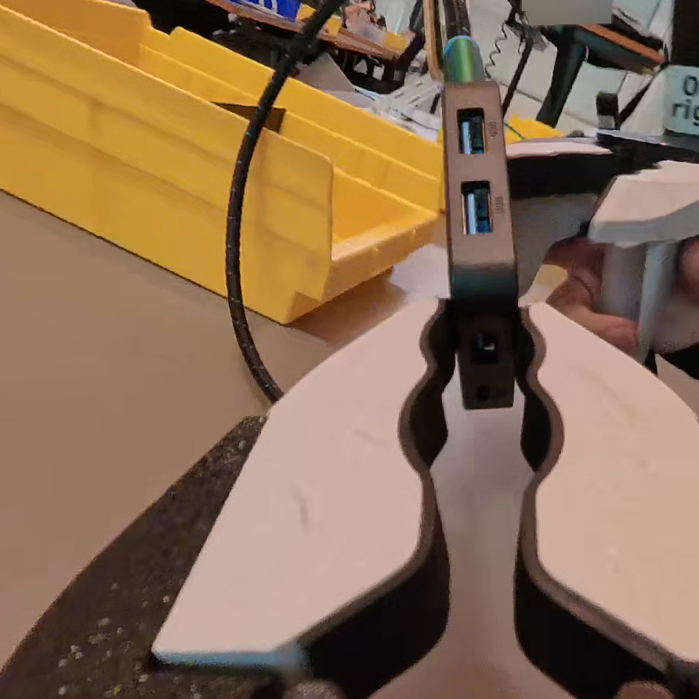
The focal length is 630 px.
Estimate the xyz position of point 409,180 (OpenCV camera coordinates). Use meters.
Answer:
(0.055, -0.138, 0.517)

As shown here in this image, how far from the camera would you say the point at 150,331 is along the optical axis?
0.34m

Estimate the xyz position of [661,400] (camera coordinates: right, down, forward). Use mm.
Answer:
(48, 8, 89)

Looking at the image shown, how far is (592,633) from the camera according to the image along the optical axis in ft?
0.20

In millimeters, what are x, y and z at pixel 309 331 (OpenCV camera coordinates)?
(-18, -11, 389)

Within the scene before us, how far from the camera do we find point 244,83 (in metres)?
0.55

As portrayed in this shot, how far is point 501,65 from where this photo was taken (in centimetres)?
470.8

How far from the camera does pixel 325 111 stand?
1.750 feet

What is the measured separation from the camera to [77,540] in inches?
8.59

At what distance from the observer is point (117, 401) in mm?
283

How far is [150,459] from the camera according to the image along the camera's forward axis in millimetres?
258

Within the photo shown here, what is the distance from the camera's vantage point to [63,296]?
0.34 m
